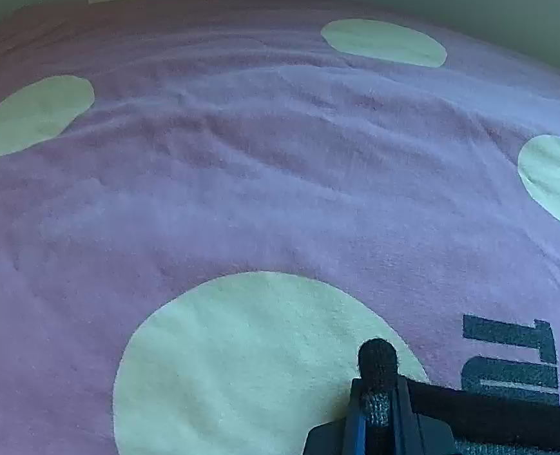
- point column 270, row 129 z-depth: 0.211m
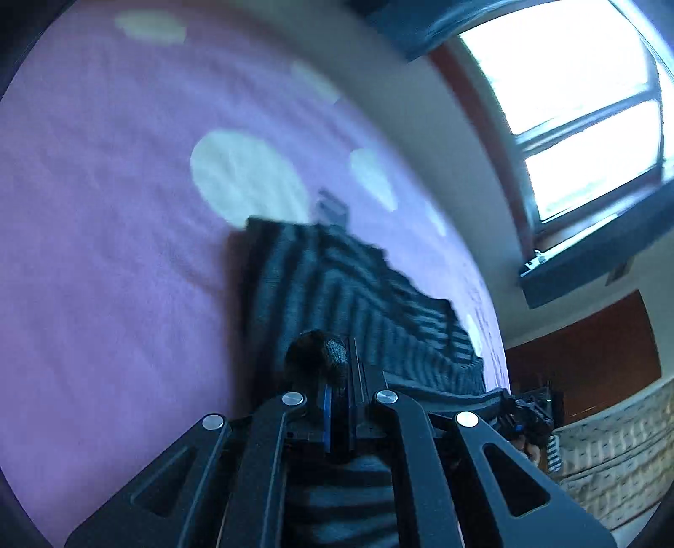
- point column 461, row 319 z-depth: 0.427m
